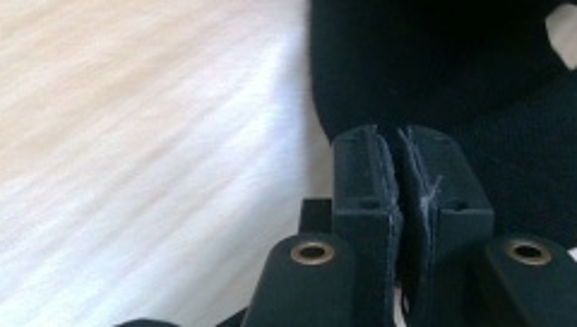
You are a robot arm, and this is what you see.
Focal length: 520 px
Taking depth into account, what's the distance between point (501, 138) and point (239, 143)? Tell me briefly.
roughly 0.069 metres
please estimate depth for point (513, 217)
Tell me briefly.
Depth: 0.106 metres.
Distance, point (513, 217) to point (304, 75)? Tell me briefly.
Looks like 0.074 metres.
